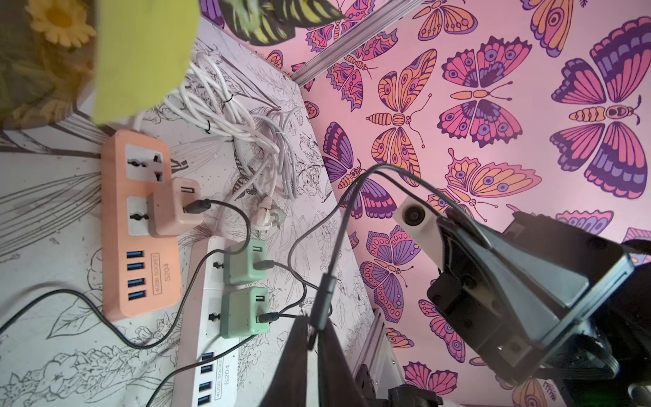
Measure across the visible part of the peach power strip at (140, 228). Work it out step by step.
Real size ~ 15.7 cm
Endpoints: (139, 133), (142, 313)
Apparent size = sqrt((142 - 139)**2 + (313 - 133)**2) = 180 px
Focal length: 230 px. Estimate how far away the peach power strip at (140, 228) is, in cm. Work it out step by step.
Depth = focal length * real size / apparent size = 230 * 15.7 / 180 = 20.1 cm
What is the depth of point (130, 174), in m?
0.21
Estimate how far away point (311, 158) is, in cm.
63.5
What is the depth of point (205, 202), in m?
0.19
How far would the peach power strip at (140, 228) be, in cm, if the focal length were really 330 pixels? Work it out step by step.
Depth = focal length * real size / apparent size = 330 * 15.7 / 180 = 28.8 cm
